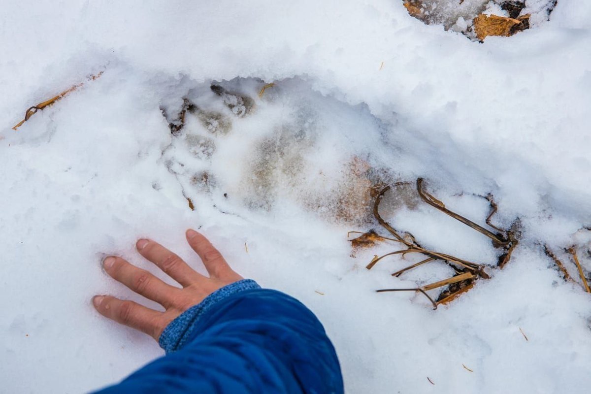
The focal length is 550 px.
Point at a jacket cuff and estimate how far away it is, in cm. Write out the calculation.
Pixel: (193, 315)
Opposite edges: (160, 345), (248, 279)
Size in the image = sqrt((248 - 160)^2 + (345 - 279)^2) = 110 px
Physical size ≈ 11.5 cm
Depth = focal length * physical size / size in the image = 550 * 11.5 / 110 = 57.5 cm
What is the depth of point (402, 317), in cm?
63.7
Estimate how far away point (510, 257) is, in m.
0.65
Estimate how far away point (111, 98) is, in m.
0.64
